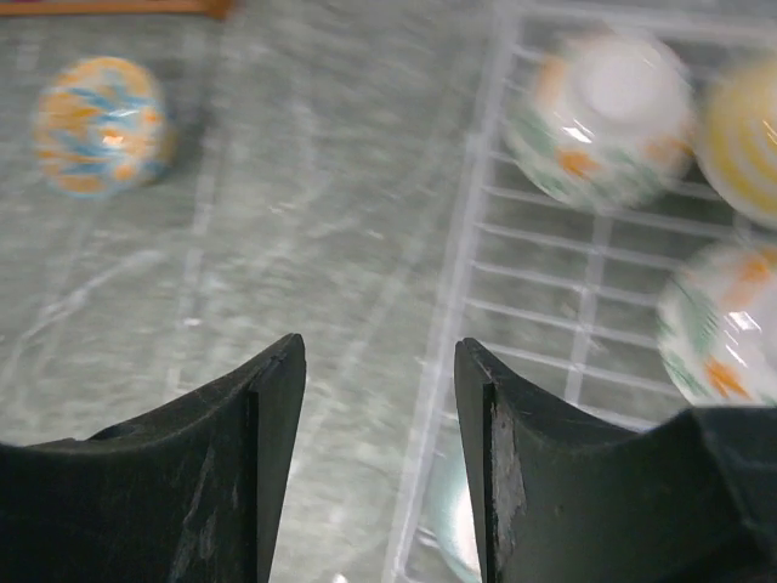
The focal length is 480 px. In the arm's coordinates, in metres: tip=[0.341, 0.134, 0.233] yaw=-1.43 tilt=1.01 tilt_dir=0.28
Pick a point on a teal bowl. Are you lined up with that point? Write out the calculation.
Teal bowl: at (449, 486)
Going straight down, the gripper lands at: (453, 342)
Offset right in the picture: about -0.002 m
Offset up in the picture: about -0.109 m
Picture right, in the arm's axes = (cos(yaw), sin(yaw)) = (cos(-1.43), sin(-1.43)) = (0.140, -0.990)
Picture up, in the arm's axes = (-sin(yaw), cos(yaw)) = (0.990, 0.140)
Move = offset right * picture right + offset up * picture up = -0.002 * (0.140, -0.990) + (-0.109) * (0.990, 0.140) = (-0.108, -0.013) m
Target = tip + move = (0.341, 0.134) + (-0.108, -0.013) = (0.233, 0.121) m
Distance to move = sqrt((-0.108)^2 + (-0.013)^2) = 0.109 m
Lined up (within 0.02 m)? 0.109 >= 0.02, so no
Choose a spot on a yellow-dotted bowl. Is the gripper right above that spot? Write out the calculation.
Yellow-dotted bowl: at (737, 136)
Going straight down, the gripper lands at: (453, 342)
Offset right in the picture: about 0.178 m
Offset up in the picture: about 0.124 m
Picture right, in the arm's axes = (cos(yaw), sin(yaw)) = (cos(-1.43), sin(-1.43)) = (0.140, -0.990)
Picture up, in the arm's axes = (-sin(yaw), cos(yaw)) = (0.990, 0.140)
Move = offset right * picture right + offset up * picture up = 0.178 * (0.140, -0.990) + 0.124 * (0.990, 0.140) = (0.148, -0.159) m
Target = tip + move = (0.341, 0.134) + (0.148, -0.159) = (0.489, -0.025) m
Distance to move = sqrt(0.148^2 + (-0.159)^2) = 0.217 m
Lined up (within 0.02 m)? 0.217 >= 0.02, so no
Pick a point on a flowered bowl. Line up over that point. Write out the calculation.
Flowered bowl: at (716, 304)
Going straight down, the gripper lands at: (453, 342)
Offset right in the picture: about 0.158 m
Offset up in the picture: about 0.023 m
Picture right, in the arm's axes = (cos(yaw), sin(yaw)) = (cos(-1.43), sin(-1.43)) = (0.140, -0.990)
Picture up, in the arm's axes = (-sin(yaw), cos(yaw)) = (0.990, 0.140)
Move = offset right * picture right + offset up * picture up = 0.158 * (0.140, -0.990) + 0.023 * (0.990, 0.140) = (0.045, -0.153) m
Target = tip + move = (0.341, 0.134) + (0.045, -0.153) = (0.386, -0.019) m
Distance to move = sqrt(0.045^2 + (-0.153)^2) = 0.159 m
Lined up before the move (within 0.02 m)? 0.159 >= 0.02, so no
